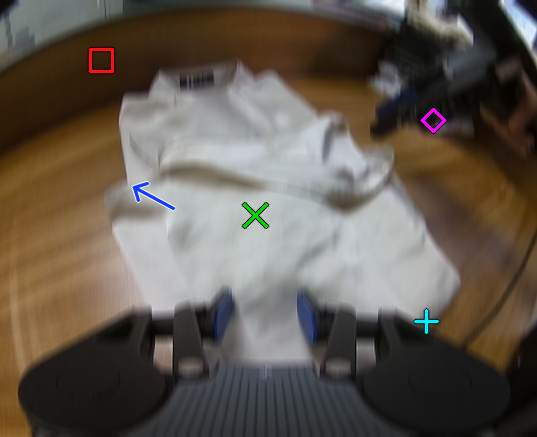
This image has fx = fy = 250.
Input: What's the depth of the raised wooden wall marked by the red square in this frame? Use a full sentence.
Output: Along the camera's viewing axis, the raised wooden wall marked by the red square is 0.219 metres out.
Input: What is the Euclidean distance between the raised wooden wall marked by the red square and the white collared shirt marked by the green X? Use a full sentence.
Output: A string stretched from the raised wooden wall marked by the red square to the white collared shirt marked by the green X would measure 0.302 metres.
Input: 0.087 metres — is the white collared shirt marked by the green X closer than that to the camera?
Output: no
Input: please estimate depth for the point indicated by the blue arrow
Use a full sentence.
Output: The range from the camera to the point indicated by the blue arrow is 0.189 metres.
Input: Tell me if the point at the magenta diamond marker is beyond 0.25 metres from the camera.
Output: no
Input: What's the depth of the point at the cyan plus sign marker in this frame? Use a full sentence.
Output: The range from the camera to the point at the cyan plus sign marker is 0.163 metres.
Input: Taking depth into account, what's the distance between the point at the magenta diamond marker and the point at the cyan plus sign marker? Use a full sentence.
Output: The straight-line distance between the point at the magenta diamond marker and the point at the cyan plus sign marker is 0.167 metres.
